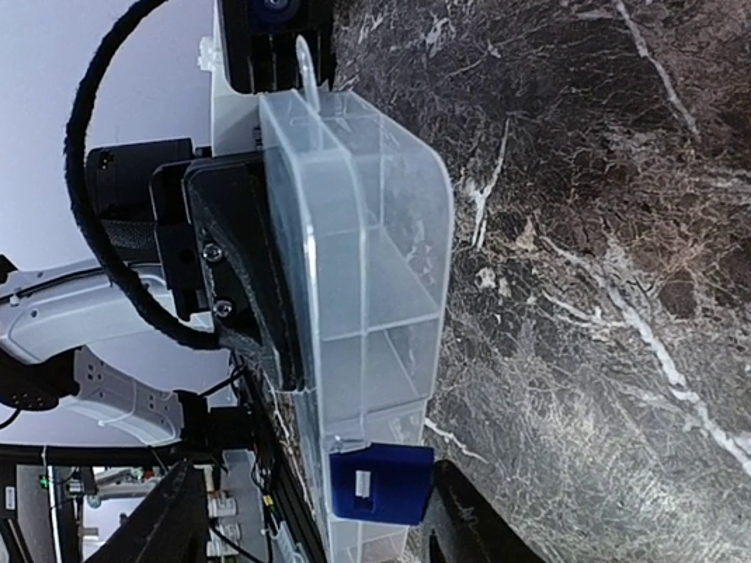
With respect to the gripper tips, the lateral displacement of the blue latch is 1.3 cm right.
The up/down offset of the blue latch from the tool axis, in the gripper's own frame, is 0.8 cm up.
